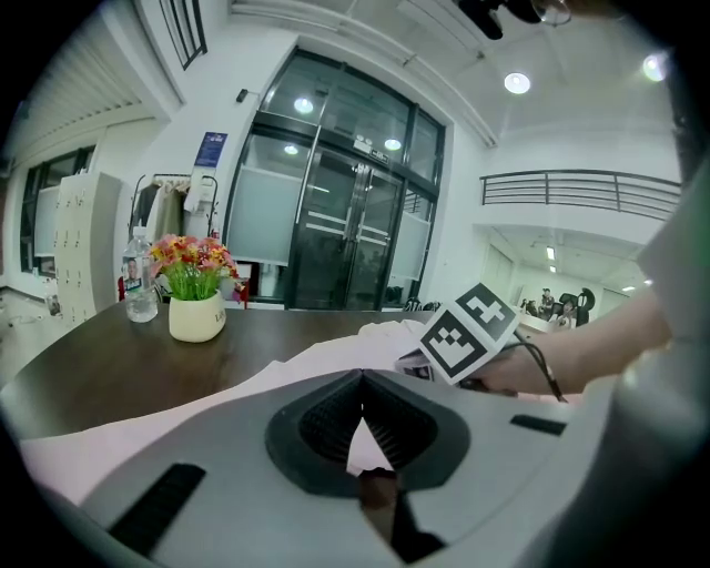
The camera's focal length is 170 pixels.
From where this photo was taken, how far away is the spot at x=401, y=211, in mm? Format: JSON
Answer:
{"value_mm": 2762}
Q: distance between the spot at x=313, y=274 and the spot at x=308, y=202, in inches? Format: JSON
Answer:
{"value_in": 40.8}
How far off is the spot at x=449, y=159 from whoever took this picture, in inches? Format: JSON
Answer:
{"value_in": 108.2}
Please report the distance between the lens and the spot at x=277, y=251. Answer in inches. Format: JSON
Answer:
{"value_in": 85.3}
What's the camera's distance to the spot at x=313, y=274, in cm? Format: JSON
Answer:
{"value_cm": 242.9}
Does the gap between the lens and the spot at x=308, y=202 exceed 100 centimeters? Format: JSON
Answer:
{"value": true}
